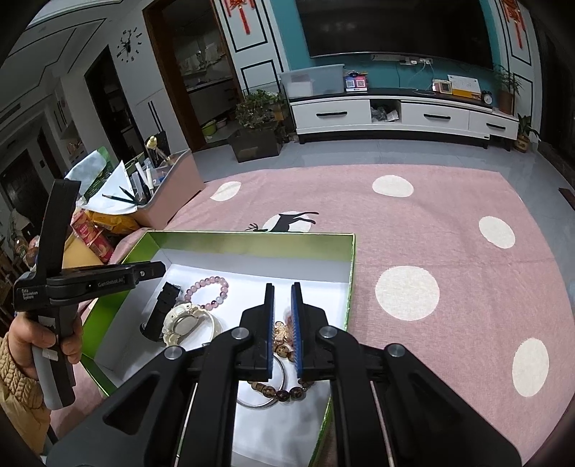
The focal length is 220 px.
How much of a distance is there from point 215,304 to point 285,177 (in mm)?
280

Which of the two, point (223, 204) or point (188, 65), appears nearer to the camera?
point (223, 204)

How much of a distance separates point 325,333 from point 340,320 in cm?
13.8

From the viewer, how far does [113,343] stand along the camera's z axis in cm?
20.0

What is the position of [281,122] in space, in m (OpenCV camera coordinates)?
(-0.025, -0.943, 1.720)

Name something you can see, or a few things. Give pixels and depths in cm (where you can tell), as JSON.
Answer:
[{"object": "pink tablecloth", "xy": [431, 223], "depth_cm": 26.0}, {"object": "cream watch", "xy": [187, 318], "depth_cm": 20.7}, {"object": "brown bead bracelet", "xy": [280, 392]}]

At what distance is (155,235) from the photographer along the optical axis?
0.900 feet

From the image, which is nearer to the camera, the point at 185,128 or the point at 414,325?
the point at 414,325

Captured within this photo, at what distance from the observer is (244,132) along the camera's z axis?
1.654m

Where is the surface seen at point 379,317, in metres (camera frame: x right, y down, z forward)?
(0.094, 0.083, 0.193)

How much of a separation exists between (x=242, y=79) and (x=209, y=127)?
1.363 metres

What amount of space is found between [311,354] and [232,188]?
42.3cm

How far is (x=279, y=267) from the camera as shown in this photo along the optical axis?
0.787 feet

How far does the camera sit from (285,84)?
1.412 meters

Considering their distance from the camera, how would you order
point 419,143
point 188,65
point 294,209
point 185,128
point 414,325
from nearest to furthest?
point 414,325, point 294,209, point 419,143, point 185,128, point 188,65

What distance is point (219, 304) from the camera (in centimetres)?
24.7

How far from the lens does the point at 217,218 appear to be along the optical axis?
0.390m

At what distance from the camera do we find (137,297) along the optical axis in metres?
0.253
